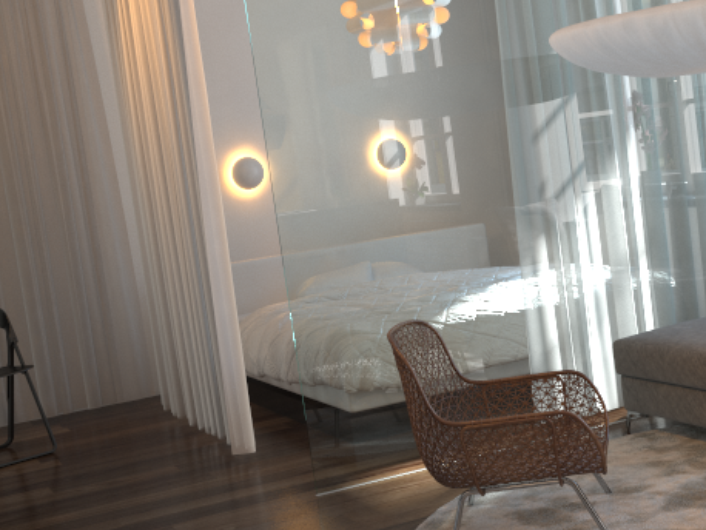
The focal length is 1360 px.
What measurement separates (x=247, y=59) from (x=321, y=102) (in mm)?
3413

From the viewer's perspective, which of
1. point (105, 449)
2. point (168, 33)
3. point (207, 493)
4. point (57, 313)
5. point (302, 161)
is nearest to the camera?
point (302, 161)

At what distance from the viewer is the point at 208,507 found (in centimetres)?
550

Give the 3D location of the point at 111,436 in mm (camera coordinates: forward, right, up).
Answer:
(7363, -1268, -911)

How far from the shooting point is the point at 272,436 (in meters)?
6.73

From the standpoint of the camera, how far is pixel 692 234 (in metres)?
6.02

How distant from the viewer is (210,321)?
639 cm

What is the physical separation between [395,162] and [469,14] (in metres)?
0.70

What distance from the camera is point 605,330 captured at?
5.87 meters

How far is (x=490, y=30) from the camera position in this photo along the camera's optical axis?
5.63 metres

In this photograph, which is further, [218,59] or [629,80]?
[218,59]

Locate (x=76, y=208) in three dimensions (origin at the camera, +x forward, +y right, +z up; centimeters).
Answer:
(800, -157, 32)

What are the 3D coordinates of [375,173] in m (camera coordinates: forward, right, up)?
(5.47, 0.09, 0.37)

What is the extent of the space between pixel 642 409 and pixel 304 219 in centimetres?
159

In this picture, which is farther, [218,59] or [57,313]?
[218,59]

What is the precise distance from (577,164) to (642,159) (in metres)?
0.33

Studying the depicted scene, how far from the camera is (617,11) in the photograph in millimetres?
5843

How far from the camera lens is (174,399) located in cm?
734

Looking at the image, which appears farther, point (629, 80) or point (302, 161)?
point (629, 80)

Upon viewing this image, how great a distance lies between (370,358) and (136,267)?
10.9 ft

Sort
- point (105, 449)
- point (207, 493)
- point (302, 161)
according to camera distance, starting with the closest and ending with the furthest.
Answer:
point (302, 161)
point (207, 493)
point (105, 449)

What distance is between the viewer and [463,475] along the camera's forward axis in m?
4.33

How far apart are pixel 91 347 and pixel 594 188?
3.45 m
